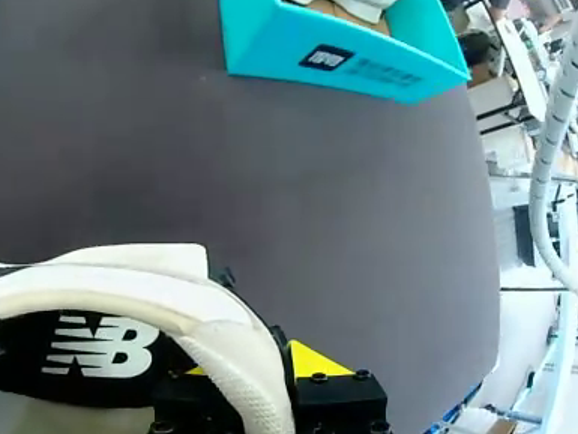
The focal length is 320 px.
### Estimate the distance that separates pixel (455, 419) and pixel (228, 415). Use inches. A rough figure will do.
Approximately 87 inches.

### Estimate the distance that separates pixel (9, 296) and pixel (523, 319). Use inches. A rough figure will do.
Approximately 146 inches.

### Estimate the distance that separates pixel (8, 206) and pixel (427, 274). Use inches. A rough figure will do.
Approximately 24 inches.

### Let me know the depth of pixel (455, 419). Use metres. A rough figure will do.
Approximately 1.52 metres.

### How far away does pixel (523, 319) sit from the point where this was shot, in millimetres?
Approximately 2530 millimetres.

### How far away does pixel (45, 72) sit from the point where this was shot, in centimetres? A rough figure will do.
Approximately 25 centimetres.

